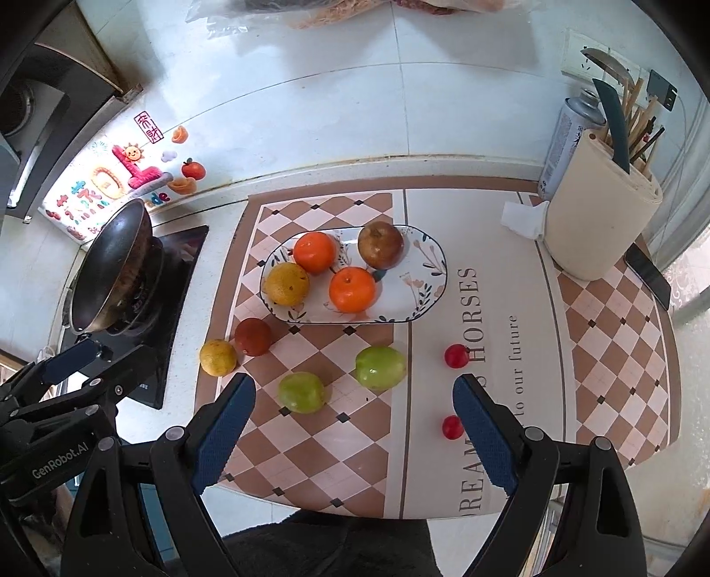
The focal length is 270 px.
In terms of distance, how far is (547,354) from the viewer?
1.024 feet

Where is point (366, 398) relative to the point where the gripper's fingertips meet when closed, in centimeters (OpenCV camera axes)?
(1.6, 9.0, 21.3)

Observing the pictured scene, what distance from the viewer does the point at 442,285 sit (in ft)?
1.174

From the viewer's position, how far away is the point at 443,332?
14.10 inches

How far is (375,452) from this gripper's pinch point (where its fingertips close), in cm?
24.0

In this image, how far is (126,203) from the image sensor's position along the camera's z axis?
17.37 inches

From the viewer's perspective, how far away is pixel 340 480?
301 mm

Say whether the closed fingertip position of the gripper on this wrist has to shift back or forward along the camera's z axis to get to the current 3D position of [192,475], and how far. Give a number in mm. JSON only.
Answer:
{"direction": "back", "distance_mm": 74}

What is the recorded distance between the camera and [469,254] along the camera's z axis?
15.66 inches

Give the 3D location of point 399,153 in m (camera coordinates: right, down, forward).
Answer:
(0.085, -0.274, 0.451)

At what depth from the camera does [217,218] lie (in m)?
0.550

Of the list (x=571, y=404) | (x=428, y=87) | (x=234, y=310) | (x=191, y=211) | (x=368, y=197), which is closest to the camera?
(x=571, y=404)

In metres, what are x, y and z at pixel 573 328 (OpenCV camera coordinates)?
(0.333, 0.041, 0.315)

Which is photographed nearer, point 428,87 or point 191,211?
point 428,87

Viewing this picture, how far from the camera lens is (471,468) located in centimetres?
27.6

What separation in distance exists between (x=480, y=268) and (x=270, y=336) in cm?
32.9

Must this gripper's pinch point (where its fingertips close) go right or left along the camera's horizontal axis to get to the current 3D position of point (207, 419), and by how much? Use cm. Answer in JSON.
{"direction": "left", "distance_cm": 5.0}

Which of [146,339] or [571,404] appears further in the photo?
[146,339]

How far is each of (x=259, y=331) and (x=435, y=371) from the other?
9.64 inches

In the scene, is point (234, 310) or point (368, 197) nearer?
point (234, 310)

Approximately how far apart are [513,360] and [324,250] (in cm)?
30.9

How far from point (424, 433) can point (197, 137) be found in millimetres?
628

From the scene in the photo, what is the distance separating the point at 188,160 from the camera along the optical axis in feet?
1.468

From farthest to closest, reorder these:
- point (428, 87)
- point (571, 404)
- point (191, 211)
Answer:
1. point (191, 211)
2. point (428, 87)
3. point (571, 404)

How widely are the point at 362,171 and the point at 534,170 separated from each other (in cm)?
35.1

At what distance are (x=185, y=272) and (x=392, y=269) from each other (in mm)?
420

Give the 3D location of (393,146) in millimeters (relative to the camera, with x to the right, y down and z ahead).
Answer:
(72, -281, 436)
